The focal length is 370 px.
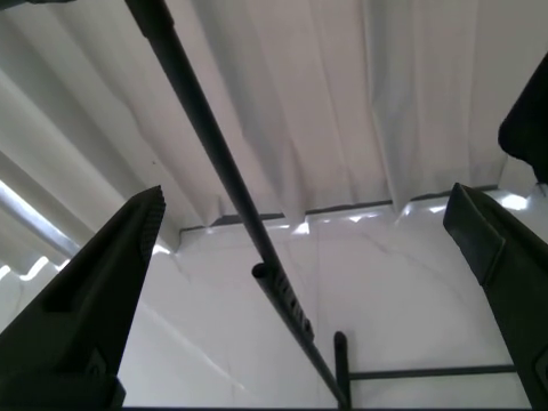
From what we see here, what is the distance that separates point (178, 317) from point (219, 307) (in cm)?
15.8

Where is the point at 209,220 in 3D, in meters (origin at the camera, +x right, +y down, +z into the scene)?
(-0.268, 0.066, 1.556)

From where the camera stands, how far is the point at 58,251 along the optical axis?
1.556m

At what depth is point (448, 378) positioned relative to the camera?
100.2 cm

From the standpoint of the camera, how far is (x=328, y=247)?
1.375 m

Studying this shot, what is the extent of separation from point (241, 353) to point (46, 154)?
0.903m

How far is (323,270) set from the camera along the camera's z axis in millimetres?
1326

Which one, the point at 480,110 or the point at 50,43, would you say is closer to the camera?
the point at 50,43

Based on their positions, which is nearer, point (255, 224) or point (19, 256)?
point (255, 224)

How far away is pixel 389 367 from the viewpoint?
106.1cm

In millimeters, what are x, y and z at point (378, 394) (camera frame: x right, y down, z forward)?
(291, 527, 1025)

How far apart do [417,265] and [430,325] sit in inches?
8.22

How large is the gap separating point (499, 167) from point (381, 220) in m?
0.440

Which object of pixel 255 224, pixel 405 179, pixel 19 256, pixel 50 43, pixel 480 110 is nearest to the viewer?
pixel 255 224

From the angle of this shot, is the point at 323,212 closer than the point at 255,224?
No

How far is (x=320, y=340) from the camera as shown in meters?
1.160

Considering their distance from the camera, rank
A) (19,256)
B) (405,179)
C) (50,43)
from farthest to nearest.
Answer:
(19,256), (405,179), (50,43)

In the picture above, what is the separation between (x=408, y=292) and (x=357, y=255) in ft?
0.707

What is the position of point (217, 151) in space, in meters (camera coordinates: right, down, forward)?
(-0.056, -0.053, 0.368)

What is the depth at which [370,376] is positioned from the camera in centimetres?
105.2

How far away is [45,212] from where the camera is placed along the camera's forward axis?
1.361 metres

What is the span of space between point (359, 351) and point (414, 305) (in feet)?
0.746

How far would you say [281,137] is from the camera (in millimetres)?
1258
